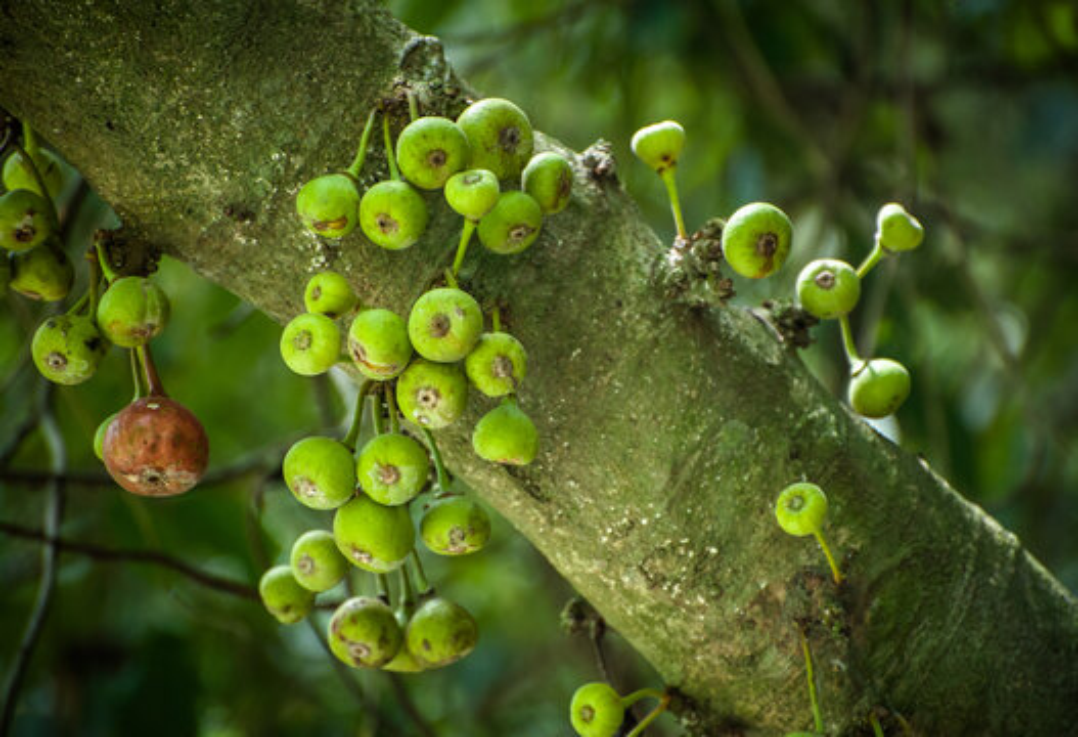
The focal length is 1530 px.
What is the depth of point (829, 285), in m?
0.575
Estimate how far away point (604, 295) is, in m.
0.555
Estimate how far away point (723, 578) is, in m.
0.568
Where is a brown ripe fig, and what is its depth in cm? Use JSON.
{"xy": [156, 447], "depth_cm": 54.2}
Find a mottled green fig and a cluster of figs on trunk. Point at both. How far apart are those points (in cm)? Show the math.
Mottled green fig: pixel (498, 136), depth: about 52.5 cm
Cluster of figs on trunk: pixel (412, 383), depth: about 50.6 cm
Difference across the image: about 8.9 cm
Depth difference = 52.5 - 50.6 = 1.9 cm
Total distance = sqrt(difference across the image^2 + depth difference^2) = sqrt(8.9^2 + 1.9^2) = 9.1 cm
